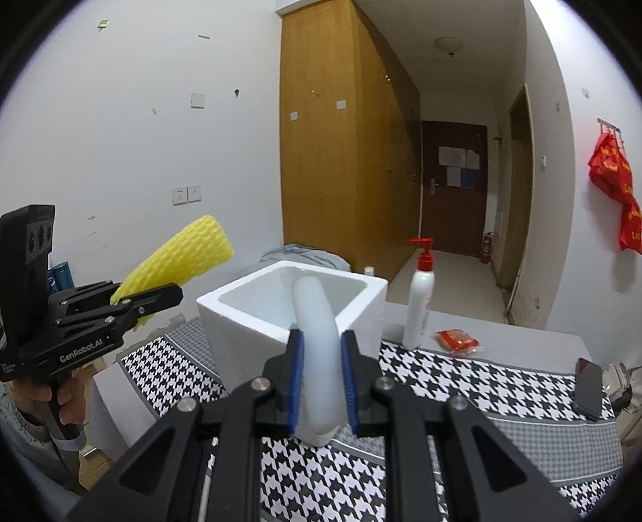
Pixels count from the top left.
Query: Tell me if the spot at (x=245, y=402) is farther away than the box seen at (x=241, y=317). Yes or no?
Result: no
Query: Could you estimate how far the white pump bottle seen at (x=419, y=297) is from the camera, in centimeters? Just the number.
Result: 37.9
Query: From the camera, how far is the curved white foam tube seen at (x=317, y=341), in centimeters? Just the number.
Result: 12.2
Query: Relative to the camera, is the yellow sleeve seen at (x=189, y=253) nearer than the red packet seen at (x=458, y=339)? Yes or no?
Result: yes
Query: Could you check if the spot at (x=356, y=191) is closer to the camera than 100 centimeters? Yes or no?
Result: no
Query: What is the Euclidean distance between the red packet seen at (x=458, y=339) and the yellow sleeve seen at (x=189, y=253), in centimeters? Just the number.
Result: 43.9
